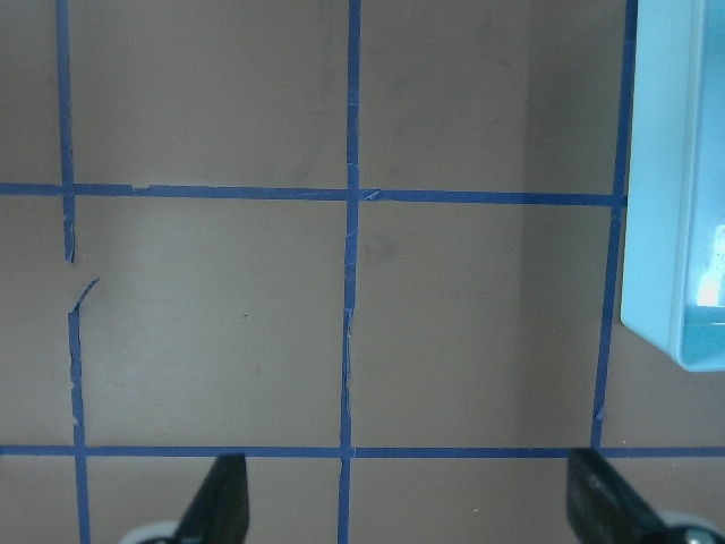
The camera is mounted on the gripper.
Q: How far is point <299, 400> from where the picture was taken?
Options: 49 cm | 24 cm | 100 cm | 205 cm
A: 49 cm
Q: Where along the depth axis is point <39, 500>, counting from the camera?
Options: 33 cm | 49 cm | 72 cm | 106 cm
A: 49 cm
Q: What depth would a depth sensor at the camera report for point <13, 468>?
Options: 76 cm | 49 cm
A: 49 cm
